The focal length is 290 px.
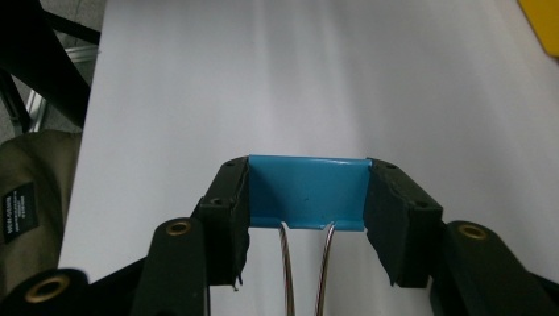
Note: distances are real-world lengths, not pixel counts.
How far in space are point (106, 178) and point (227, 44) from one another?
0.412 ft

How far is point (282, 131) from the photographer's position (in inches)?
7.03

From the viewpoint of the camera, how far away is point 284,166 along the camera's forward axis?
0.09 meters

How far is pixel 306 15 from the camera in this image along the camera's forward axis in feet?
0.70

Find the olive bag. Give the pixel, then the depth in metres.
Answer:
(36, 191), 0.258 metres

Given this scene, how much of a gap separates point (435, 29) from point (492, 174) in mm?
104

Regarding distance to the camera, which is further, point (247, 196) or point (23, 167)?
point (23, 167)

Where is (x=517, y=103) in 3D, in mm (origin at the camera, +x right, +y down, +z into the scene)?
(137, -32, 163)

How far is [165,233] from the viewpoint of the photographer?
65 mm

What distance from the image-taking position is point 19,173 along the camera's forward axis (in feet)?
0.88

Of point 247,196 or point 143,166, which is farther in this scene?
point 143,166

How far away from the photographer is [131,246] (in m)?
0.16

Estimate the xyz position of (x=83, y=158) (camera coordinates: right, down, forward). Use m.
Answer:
(-0.132, 0.000, 0.192)

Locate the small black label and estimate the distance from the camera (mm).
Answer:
(17, 206), 248 mm

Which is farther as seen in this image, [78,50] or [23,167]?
[78,50]

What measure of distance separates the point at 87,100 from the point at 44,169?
0.487 feet

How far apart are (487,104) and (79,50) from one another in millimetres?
1391

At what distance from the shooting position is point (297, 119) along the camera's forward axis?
0.592 feet

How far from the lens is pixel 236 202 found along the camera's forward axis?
75 mm
